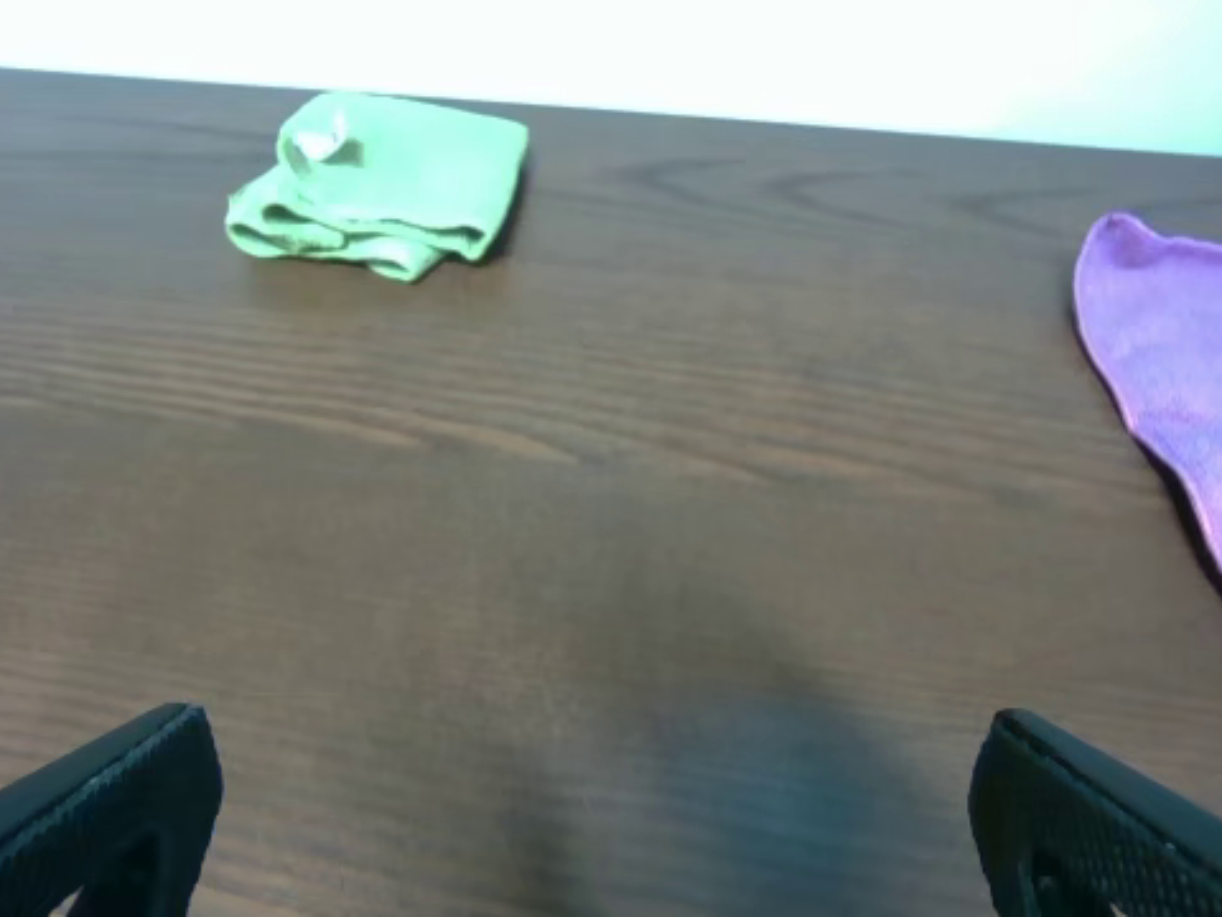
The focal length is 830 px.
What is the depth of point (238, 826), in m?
0.221
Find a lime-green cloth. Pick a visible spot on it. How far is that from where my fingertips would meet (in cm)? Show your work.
Where the fingertips would meet: at (580, 752), depth ≈ 9.5 cm
Lime-green cloth: at (388, 187), depth ≈ 42.6 cm
Ahead = object depth - fingertip depth = 42.6 - 9.5 = 33.1 cm
Right of the fingertips ≈ -10.3 cm
Down from the fingertips ≈ -17.4 cm
Distance = √(ahead² + right² + down²) = √(33.1² + (-10.3)² + (-17.4)²) = 38.8 cm
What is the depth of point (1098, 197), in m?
0.504
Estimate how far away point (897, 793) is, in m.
0.233
